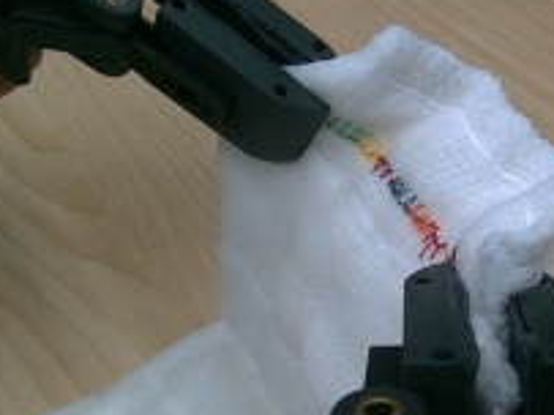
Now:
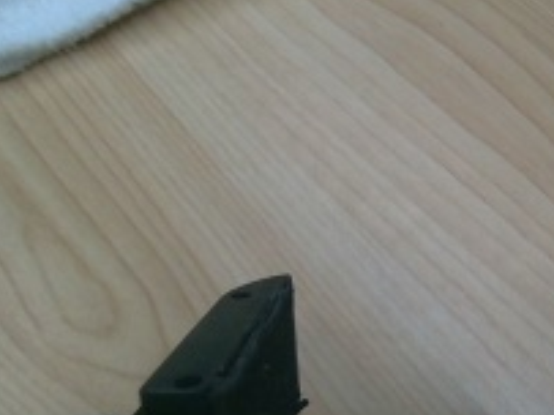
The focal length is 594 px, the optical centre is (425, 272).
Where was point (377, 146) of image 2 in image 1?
out of view
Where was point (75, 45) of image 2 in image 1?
out of view
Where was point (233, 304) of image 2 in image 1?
on the gripper
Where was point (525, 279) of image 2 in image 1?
out of view
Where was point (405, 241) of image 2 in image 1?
out of view
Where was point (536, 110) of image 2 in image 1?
out of view
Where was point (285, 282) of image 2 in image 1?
on the gripper
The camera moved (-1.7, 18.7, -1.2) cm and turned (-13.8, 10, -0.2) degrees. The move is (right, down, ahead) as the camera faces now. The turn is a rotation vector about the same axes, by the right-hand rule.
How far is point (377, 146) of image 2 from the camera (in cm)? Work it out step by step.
Same point in image 1: out of view, so can't triangulate
Estimated depth ≈ 15.2 cm
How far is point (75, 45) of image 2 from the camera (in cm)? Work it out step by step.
Same point in image 1: out of view, so can't triangulate
Estimated depth ≈ 14.5 cm
